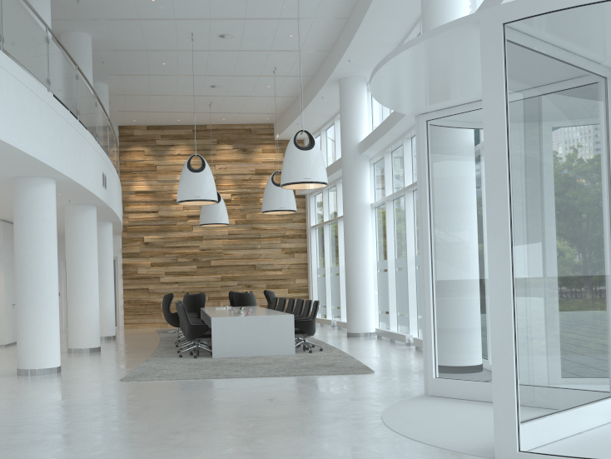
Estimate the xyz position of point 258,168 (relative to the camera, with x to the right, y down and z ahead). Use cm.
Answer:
(-158, -202, 2479)

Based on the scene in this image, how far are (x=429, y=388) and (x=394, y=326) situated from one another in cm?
859

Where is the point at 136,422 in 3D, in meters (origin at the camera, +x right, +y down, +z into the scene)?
(-1.63, 1.86, 6.94)

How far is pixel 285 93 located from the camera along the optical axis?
21211 mm

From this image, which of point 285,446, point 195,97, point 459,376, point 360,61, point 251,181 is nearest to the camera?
point 285,446

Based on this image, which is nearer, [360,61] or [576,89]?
[576,89]

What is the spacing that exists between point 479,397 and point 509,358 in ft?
8.87

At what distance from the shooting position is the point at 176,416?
7.21 metres

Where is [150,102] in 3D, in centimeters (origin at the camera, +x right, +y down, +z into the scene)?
(-450, -368, 2144)

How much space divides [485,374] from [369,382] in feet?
6.65

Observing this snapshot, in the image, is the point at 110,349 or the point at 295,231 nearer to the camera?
the point at 110,349

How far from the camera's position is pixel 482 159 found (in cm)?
784

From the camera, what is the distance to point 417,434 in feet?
20.0

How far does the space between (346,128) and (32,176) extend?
839 cm

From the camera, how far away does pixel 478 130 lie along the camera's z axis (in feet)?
25.9

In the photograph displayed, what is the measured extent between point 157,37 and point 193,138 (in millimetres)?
8675

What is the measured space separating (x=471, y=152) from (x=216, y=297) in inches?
679

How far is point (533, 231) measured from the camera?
16.8 feet

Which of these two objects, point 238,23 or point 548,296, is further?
point 238,23

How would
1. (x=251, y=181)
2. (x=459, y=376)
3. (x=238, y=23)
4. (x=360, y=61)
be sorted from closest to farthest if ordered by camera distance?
(x=459, y=376) → (x=238, y=23) → (x=360, y=61) → (x=251, y=181)

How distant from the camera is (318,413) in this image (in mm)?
7222

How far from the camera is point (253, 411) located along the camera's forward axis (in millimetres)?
7401

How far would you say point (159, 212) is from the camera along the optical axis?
24237 millimetres
